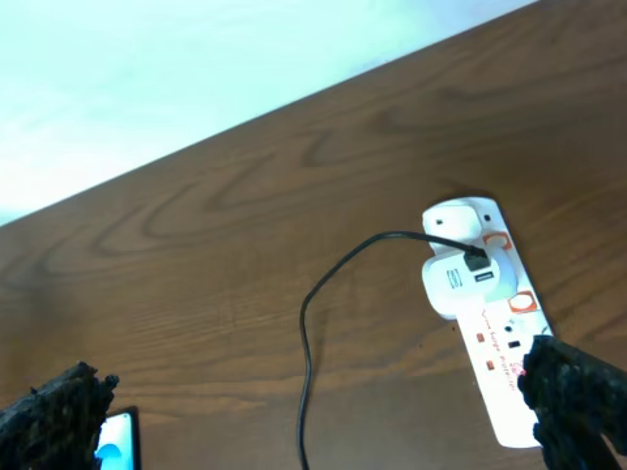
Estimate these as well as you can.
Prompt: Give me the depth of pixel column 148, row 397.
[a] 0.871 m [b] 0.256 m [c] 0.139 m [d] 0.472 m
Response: d

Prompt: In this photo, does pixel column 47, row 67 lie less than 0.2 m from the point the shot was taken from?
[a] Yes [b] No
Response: b

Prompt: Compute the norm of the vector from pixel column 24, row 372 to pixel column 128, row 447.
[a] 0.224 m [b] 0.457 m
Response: a

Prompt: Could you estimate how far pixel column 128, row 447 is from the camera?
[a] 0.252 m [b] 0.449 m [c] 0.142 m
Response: b

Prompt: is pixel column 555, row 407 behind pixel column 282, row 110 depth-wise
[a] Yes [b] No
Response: b

